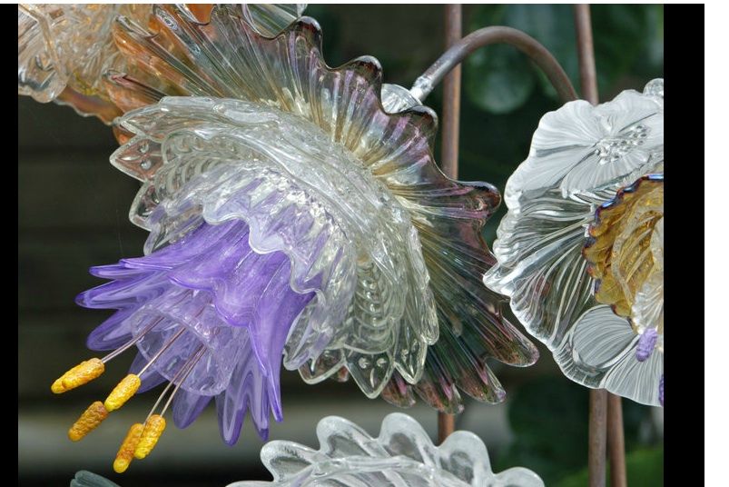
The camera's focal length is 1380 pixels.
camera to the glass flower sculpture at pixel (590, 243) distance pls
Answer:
Approximately 940mm.
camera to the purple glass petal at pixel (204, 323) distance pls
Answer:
Approximately 957mm.
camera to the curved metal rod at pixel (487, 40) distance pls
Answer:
Approximately 1085mm.
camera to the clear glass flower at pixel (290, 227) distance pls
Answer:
Approximately 952mm.
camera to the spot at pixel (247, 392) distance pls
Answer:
Approximately 998mm.
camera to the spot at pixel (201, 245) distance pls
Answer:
Approximately 979mm.
